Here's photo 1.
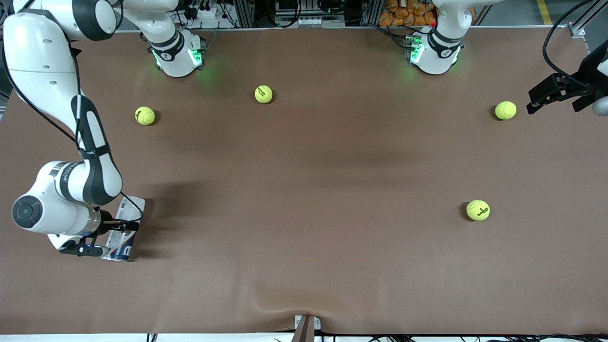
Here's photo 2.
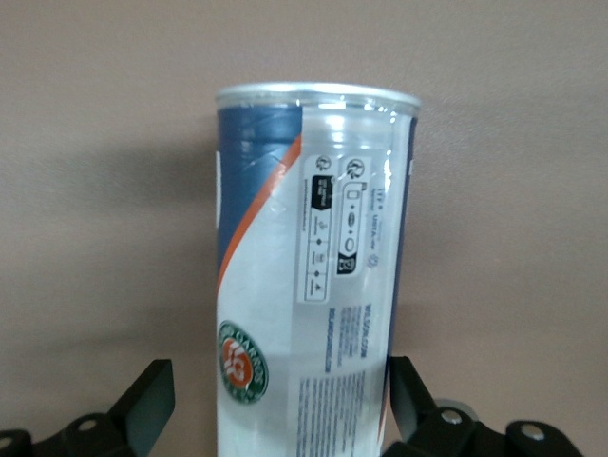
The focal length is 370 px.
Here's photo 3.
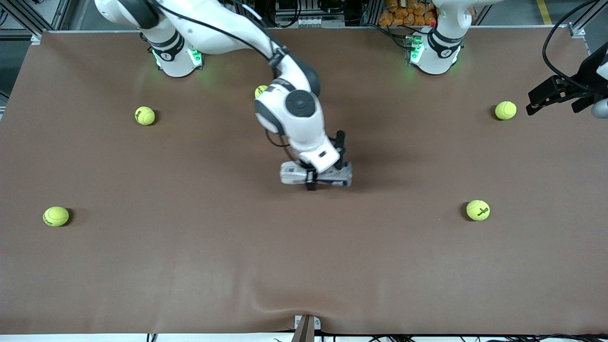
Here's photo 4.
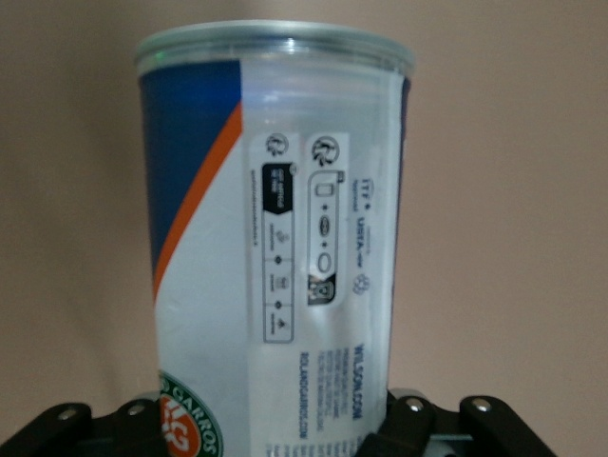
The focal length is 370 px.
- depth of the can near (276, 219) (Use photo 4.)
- 84 millimeters
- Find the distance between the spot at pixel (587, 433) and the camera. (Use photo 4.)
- 298 millimeters
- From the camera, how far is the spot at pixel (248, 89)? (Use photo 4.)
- 82 millimeters
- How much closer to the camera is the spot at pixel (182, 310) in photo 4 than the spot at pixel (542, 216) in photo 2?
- 91 millimeters
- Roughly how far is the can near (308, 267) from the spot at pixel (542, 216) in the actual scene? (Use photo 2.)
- 136 millimeters
